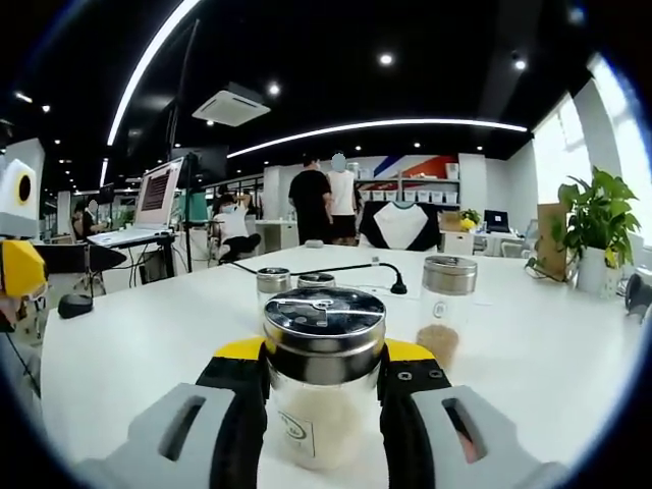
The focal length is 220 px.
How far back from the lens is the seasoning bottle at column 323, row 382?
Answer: 7.2 centimeters
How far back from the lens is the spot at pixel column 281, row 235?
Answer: 348.9 centimeters
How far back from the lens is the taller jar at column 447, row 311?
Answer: 15.8 centimeters
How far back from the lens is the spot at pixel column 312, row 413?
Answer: 7.5 centimeters
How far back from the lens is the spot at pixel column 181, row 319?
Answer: 27.3 centimeters
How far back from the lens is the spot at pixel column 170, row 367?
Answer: 16.2 centimeters
